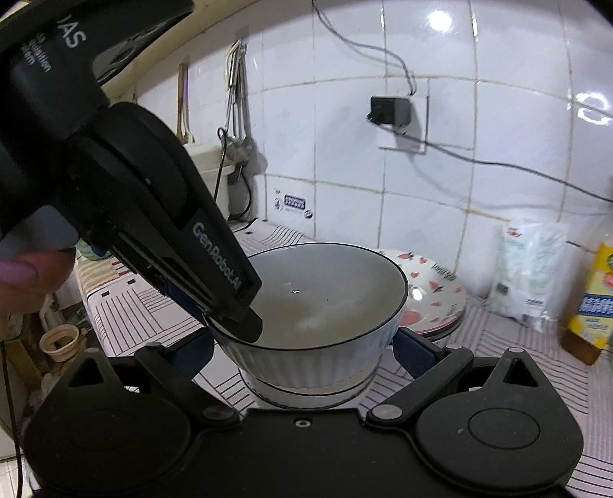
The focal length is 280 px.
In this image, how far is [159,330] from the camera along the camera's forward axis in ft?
1.076

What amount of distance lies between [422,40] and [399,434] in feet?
1.554

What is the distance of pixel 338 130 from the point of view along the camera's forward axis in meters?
0.470

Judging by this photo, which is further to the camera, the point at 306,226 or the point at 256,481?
the point at 306,226

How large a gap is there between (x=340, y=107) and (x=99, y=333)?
1.717ft

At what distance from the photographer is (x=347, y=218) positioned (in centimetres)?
54.6

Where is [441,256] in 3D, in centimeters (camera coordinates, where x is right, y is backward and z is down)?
(22.8, -44.4, -1.3)

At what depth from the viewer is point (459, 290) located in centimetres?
33.2

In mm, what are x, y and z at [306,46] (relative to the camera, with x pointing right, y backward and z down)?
(0, -425, -412)

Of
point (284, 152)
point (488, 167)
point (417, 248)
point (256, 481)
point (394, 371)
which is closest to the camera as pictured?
point (256, 481)

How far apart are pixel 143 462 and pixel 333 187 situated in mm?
537

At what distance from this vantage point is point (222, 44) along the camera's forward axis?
0.538 m

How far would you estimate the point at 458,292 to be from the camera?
0.330 metres

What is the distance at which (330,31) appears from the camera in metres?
0.382

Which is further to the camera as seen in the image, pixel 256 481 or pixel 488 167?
pixel 488 167

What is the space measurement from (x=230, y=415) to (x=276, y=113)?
23.35 inches

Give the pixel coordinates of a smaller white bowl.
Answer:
(306, 390)

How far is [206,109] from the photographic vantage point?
0.667 metres
